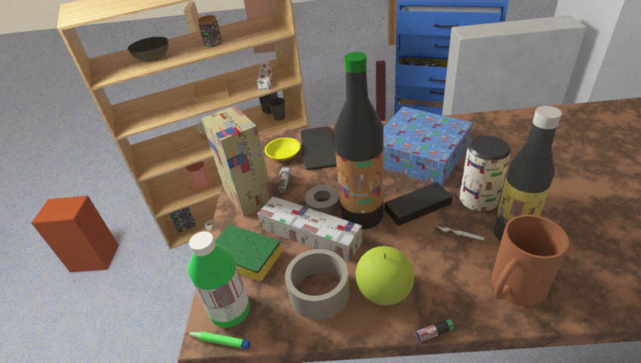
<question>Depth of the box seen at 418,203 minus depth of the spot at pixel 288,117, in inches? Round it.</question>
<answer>approx. -49 in</answer>
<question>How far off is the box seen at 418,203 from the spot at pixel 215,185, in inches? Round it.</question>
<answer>approx. 56 in</answer>
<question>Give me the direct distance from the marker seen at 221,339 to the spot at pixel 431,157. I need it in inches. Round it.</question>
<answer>approx. 19 in</answer>
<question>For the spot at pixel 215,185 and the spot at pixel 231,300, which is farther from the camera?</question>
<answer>the spot at pixel 215,185</answer>
